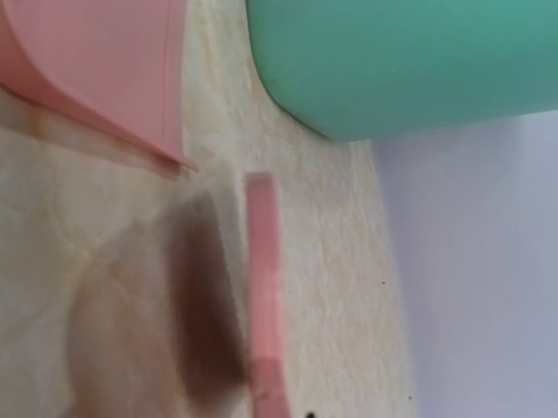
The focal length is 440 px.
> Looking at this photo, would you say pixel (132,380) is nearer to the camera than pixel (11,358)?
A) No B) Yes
A
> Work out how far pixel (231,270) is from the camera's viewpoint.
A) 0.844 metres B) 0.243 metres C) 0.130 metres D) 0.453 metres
B
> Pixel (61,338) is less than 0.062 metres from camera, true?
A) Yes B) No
B
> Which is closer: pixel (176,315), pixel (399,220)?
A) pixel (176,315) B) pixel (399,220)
A
